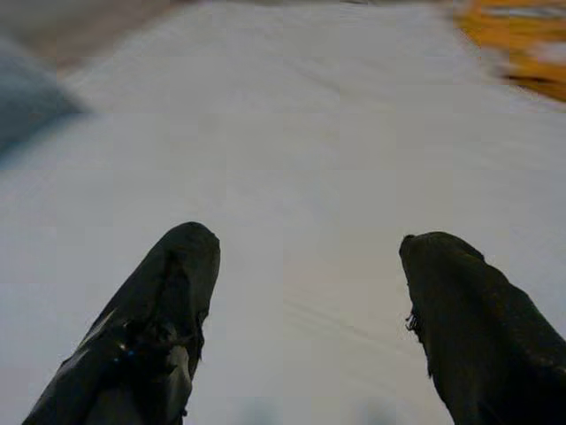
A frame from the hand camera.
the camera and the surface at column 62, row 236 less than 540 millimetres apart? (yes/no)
yes
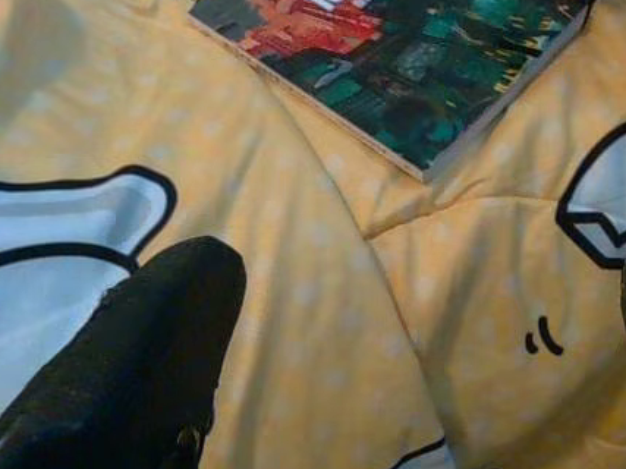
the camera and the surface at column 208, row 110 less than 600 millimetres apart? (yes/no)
yes
